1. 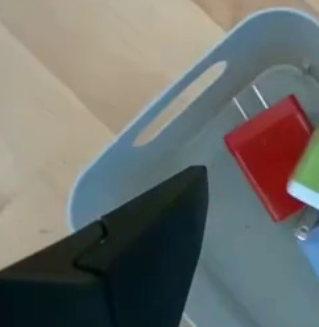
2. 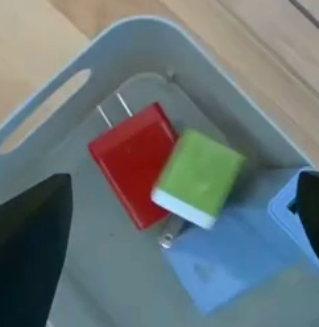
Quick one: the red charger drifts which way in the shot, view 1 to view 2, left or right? left
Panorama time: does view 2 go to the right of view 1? yes
